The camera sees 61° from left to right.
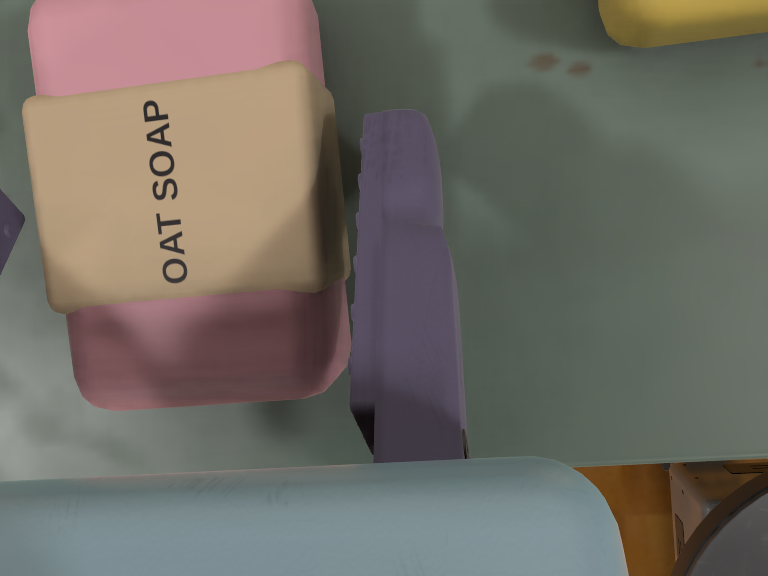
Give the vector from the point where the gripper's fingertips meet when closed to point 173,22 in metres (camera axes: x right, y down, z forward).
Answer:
(-0.033, -0.020, -0.006)

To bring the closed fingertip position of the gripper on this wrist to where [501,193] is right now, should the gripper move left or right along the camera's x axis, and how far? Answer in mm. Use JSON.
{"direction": "right", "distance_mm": 27}

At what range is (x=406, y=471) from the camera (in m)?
0.06

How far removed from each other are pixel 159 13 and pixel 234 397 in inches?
2.67

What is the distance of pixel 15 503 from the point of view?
63 mm

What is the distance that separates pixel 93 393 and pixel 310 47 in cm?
7.4

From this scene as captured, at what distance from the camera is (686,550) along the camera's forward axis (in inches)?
28.30

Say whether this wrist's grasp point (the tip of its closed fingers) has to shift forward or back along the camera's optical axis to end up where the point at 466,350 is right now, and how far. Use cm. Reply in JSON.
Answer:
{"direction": "forward", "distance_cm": 1.8}

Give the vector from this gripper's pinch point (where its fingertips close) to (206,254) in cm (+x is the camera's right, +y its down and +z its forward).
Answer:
(-2.8, 1.9, -0.4)

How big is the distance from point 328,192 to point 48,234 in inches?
1.99

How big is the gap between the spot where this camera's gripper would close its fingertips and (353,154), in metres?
0.02

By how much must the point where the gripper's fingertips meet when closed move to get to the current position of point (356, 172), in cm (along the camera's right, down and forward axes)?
(-0.3, 0.1, 1.8)

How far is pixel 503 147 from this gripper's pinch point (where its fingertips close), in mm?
30

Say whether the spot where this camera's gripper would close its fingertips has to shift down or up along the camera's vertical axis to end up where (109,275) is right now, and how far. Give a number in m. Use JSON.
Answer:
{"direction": "down", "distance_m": 0.023}

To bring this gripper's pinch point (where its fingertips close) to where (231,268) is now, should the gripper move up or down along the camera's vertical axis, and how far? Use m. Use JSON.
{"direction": "down", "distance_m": 0.022}

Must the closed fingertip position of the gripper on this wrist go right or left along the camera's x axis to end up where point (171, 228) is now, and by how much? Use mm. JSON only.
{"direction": "left", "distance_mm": 34}

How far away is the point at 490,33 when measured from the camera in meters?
0.13

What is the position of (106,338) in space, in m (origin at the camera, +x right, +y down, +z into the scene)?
(-0.050, 0.009, 0.117)

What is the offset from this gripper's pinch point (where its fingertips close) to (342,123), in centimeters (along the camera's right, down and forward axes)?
(-0.6, -0.9, 1.8)

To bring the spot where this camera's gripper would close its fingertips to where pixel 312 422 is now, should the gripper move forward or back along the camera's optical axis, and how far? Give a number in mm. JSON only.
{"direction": "forward", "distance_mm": 24}
